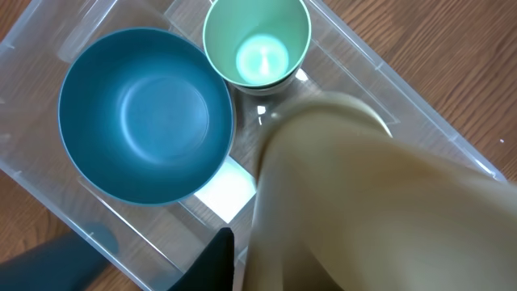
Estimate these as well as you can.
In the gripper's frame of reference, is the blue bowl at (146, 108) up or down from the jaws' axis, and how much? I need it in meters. 0.024 m down
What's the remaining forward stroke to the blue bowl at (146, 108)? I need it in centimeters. 22.6 cm
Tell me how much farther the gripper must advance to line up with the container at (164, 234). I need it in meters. 0.202 m
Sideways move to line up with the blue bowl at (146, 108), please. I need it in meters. 0.134 m left
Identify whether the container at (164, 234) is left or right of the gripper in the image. left
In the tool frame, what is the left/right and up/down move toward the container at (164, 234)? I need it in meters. 0.133 m left, 0.198 m down
